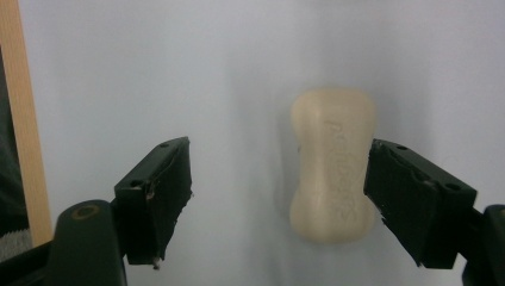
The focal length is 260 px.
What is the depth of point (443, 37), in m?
0.172
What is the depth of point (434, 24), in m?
0.171
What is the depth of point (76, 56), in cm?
16.9
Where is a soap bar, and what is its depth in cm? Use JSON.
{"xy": [334, 163], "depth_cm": 14.3}
